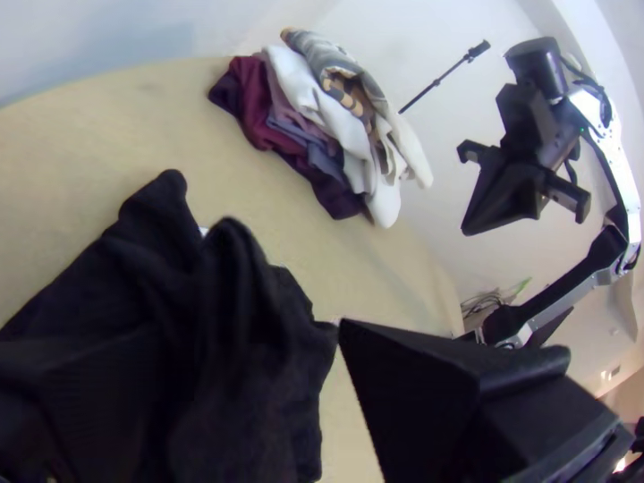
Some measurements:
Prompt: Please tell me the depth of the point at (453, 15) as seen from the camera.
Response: around 110.8 cm

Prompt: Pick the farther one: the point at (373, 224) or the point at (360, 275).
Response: the point at (373, 224)

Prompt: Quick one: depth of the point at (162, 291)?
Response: around 13.4 cm

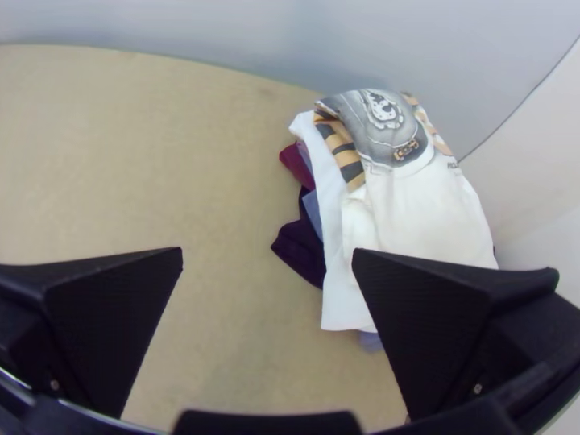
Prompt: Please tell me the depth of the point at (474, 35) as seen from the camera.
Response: around 35.5 cm

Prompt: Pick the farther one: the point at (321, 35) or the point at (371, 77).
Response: the point at (371, 77)

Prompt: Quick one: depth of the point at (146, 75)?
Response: around 41.0 cm

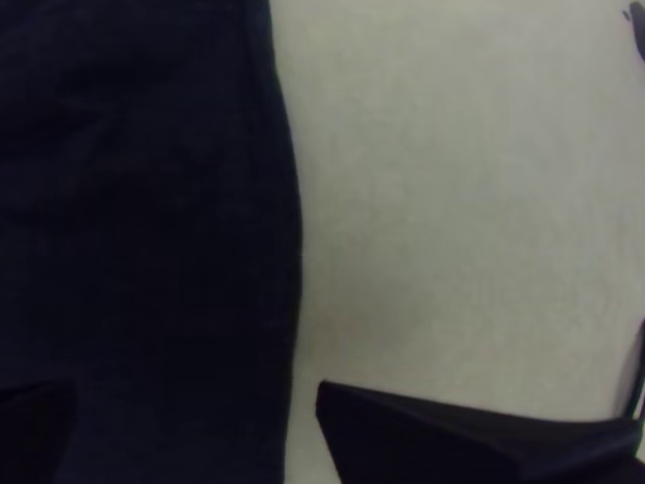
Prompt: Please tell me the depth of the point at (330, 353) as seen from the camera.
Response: around 14.2 cm

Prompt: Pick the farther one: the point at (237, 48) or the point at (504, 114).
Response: the point at (504, 114)

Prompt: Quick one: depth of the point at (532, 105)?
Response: around 16.6 cm

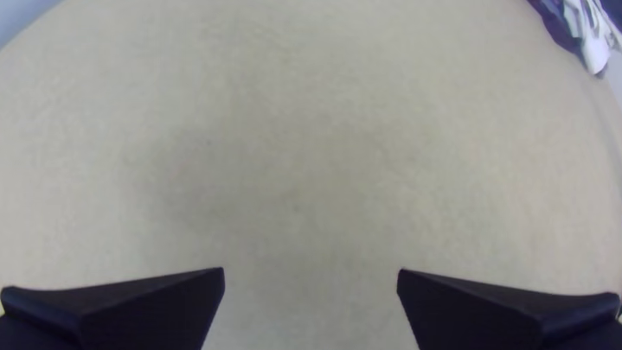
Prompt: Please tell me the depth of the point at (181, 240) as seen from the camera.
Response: around 16.7 cm

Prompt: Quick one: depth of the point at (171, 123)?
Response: around 18.5 cm

